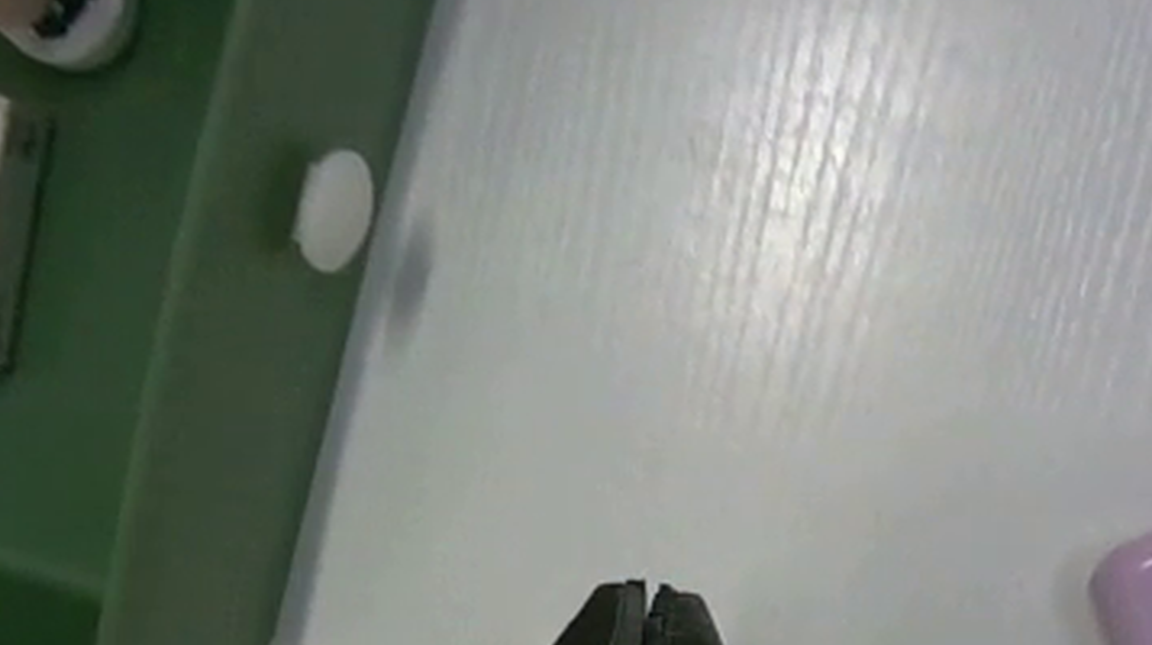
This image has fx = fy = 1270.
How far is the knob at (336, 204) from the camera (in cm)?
22.4
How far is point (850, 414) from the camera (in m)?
0.24
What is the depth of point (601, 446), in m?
0.25
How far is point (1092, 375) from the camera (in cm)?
23.7
